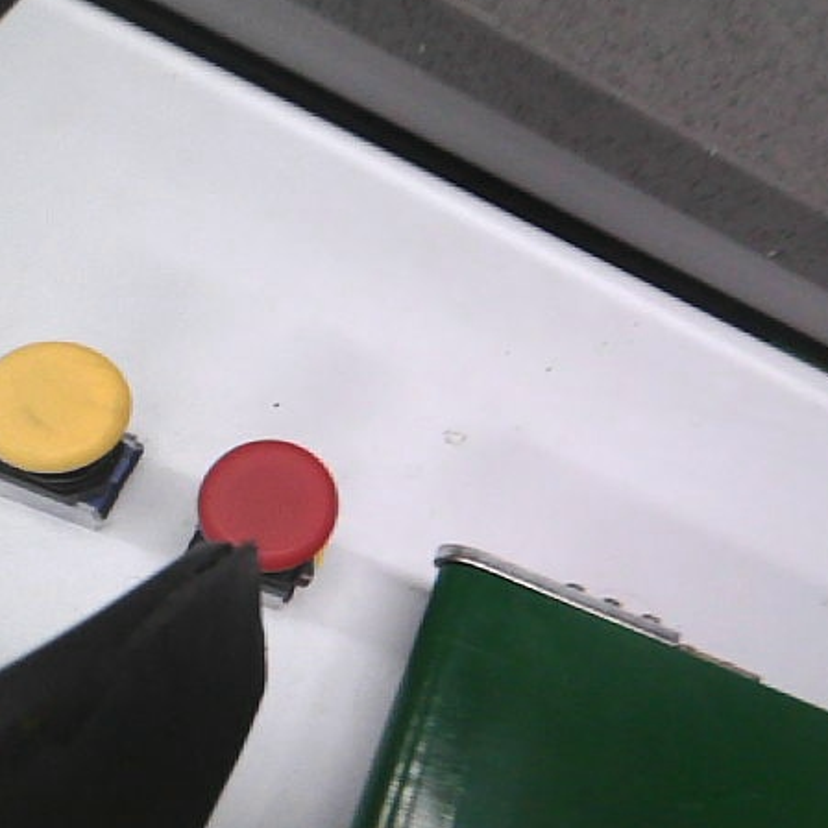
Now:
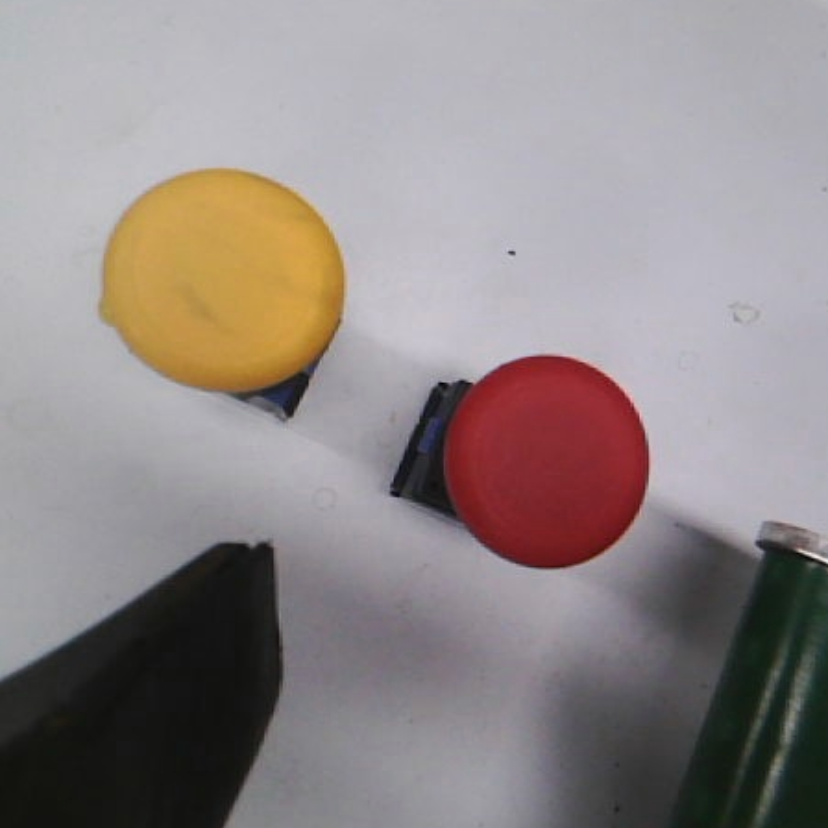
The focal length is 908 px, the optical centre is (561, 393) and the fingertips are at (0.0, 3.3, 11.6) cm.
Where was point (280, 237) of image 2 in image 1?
[88, 376]
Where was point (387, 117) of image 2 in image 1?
[185, 320]
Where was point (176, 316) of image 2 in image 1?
[20, 425]
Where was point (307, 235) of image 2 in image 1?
[106, 375]
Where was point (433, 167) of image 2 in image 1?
[218, 351]
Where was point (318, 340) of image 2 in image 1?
[113, 436]
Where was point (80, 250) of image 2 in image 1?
out of view
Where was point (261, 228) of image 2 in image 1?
[76, 372]
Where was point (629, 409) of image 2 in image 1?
[323, 470]
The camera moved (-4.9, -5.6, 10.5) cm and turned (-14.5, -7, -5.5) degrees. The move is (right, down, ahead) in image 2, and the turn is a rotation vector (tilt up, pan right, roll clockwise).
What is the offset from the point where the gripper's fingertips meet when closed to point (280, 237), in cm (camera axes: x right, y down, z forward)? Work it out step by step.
Match in image 1: (88, 376)
Lens distortion: small
Without the rotation = (88, 376) rotated by (14.5, 7, 5.5) degrees = (220, 107)
Disparity in y = 107 − 237 = -130 px
Pixels from centre = 107 − 393 = -286 px
Depth = (focal length × move down − pixels from centre × move ahead) ÷ disparity = (908 × (-5.6) − (-286) × 10.5) ÷ (-130) = (-5084.8 − (-3003)) ÷ (-130) = -2081.8 ÷ (-130) = 16.0 cm
Right of the camera = (x − centre x) × depth ÷ focal length = (280 − 561) × 16.0 ÷ 908 = -5.0 cm
Down from the camera = (y − centre y) × depth ÷ focal length = (237 − 393) × 16.0 ÷ 908 = -2.7 cm
From the fingertips = (right, down, depth) − fingertips = (-5.0, -2.7, 16.0) − (0.0, 3.3, 11.6) = (-5.0, -6.0, 4.4) cm
Between the fingers? no
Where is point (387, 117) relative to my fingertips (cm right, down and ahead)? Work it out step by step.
Match in image 1: (185, 320)
Lens distortion: small
Without the rotation = (185, 320) rotated by (14.5, 7, 5.5) degrees = (312, 55)
Disparity in x = 312 − 387 = -75 px
Pixels from centre = 312 − 561 = -249 px
Depth = (focal length × move right − pixels from centre × move ahead) ÷ disparity = (908 × (-4.9) − (-249) × 10.5) ÷ (-75) = (-4449.2 − (-2614.5)) ÷ (-75) = -1834.7 ÷ (-75) = 24.5 cm
Right of the camera = (x − centre x) × depth ÷ focal length = (387 − 561) × 24.5 ÷ 908 = -4.7 cm
Down from the camera = (y − centre y) × depth ÷ focal length = (117 − 393) × 24.5 ÷ 908 = -7.4 cm
From the fingertips = (right, down, depth) − fingertips = (-4.7, -7.4, 24.5) − (0.0, 3.3, 11.6) = (-4.7, -10.7, 12.9) cm
Between the fingers? no
